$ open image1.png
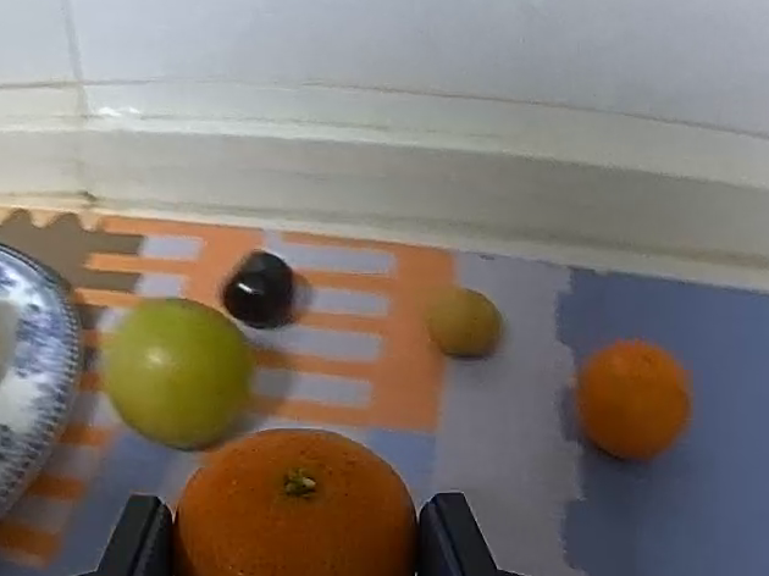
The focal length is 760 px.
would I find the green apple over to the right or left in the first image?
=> Left.
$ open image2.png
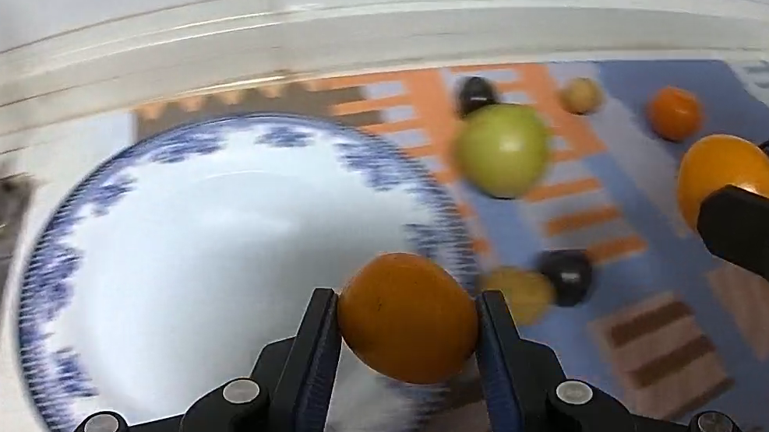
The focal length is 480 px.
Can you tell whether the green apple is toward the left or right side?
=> Right.
